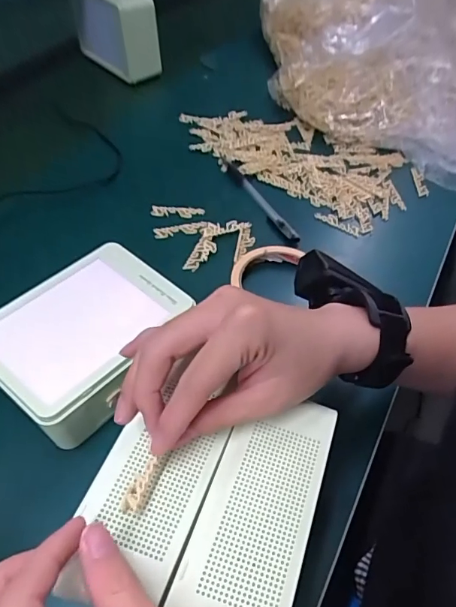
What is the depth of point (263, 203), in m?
0.51
